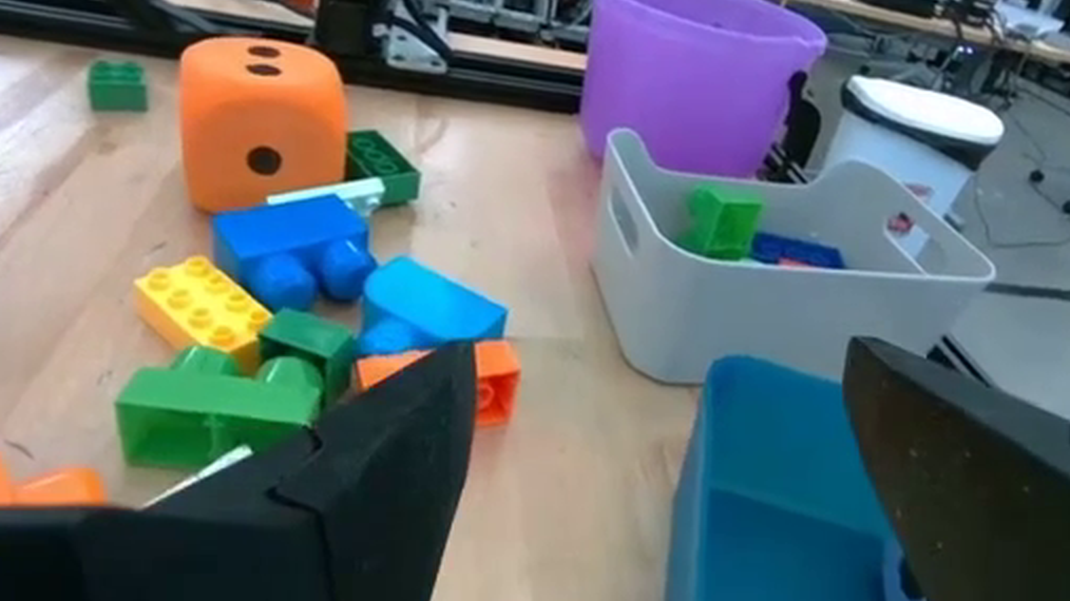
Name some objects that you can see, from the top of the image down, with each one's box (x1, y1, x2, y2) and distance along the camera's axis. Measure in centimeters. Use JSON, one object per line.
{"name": "orange toy block", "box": [179, 38, 346, 213], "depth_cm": 34.9}
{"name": "green toy block", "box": [89, 61, 148, 112], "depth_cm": 44.1}
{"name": "white trash can", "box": [823, 76, 1005, 255], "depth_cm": 181.9}
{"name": "white plastic basket", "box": [593, 129, 994, 384], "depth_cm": 31.8}
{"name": "green toy block", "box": [346, 131, 420, 207], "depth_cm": 42.8}
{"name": "green toy block", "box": [680, 183, 764, 259], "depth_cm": 41.2}
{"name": "blue toy block", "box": [211, 194, 376, 312], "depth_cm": 31.9}
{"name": "blue toy block", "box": [749, 232, 846, 270], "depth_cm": 44.2}
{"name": "yellow toy block", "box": [135, 255, 270, 375], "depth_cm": 29.0}
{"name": "blue toy block", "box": [359, 257, 507, 356], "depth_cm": 30.6}
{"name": "green toy block", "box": [260, 310, 355, 403], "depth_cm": 27.4}
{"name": "green toy block", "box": [116, 346, 321, 468], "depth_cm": 23.5}

